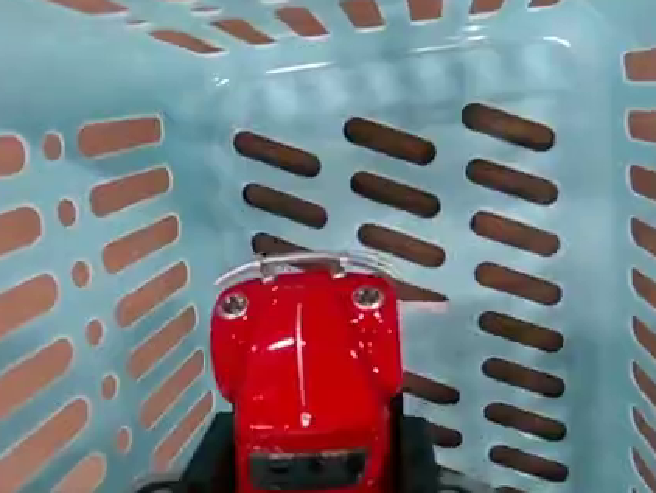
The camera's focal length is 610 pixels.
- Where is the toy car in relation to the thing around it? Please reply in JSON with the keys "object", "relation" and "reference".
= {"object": "toy car", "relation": "in", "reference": "basket"}
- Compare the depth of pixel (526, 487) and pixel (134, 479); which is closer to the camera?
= pixel (134, 479)
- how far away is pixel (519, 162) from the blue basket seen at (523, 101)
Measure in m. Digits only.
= 0.023
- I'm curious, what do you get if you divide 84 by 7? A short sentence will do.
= 84 divided by 7 is 12.
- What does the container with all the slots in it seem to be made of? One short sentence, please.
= It seems to be made of plastic.
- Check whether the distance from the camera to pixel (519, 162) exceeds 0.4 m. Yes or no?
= No.
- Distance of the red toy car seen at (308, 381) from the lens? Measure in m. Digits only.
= 0.130
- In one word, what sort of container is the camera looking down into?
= Basket
